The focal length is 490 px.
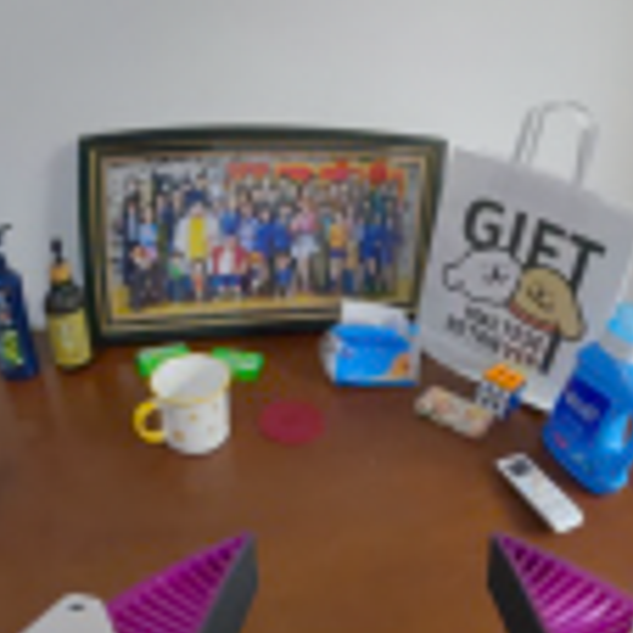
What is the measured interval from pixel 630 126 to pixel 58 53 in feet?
3.812

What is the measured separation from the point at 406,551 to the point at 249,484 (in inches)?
7.65

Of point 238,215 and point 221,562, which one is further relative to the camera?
point 238,215

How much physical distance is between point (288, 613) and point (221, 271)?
0.533 metres

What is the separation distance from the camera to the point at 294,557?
1.493ft

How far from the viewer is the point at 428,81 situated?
0.784 metres

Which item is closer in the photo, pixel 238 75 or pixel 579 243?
pixel 579 243

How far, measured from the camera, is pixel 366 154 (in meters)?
0.776

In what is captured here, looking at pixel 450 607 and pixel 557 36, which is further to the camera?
pixel 557 36

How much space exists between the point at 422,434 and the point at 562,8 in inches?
33.98

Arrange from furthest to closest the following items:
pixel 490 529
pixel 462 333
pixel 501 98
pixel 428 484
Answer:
pixel 501 98 → pixel 462 333 → pixel 428 484 → pixel 490 529

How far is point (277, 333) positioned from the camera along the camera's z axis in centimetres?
83.8

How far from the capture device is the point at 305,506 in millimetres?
516

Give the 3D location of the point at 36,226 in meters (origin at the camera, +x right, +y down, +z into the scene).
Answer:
(-0.487, -0.161, 0.733)

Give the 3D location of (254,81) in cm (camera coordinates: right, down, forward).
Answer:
(-10.9, -38.2, 72.7)

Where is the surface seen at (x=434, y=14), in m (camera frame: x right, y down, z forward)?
(0.185, -0.537, 0.721)

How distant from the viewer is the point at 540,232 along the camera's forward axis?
0.612 meters

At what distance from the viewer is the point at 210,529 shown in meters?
0.478

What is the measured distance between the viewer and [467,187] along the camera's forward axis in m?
0.671

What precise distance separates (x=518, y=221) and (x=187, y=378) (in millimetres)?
490

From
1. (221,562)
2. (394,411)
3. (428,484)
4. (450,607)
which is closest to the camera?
(221,562)

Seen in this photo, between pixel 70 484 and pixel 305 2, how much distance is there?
771mm

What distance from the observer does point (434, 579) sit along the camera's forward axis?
17.06 inches
